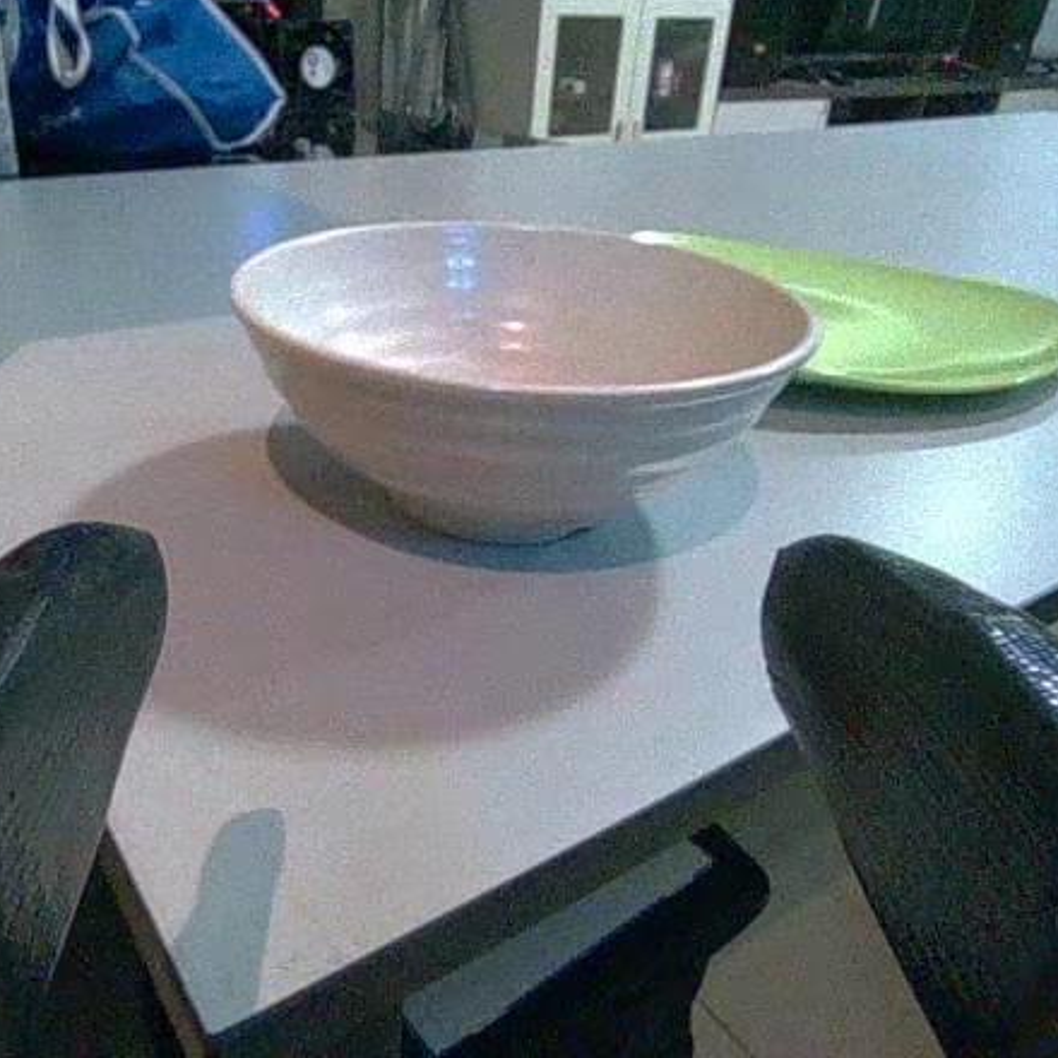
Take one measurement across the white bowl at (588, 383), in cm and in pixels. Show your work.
True span ≈ 12.2 cm
Endpoints: (275, 383), (782, 383)
Span in the image = 782 - 275 = 507 px
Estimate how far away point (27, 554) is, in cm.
8.4
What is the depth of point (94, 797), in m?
0.083
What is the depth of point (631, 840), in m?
0.198
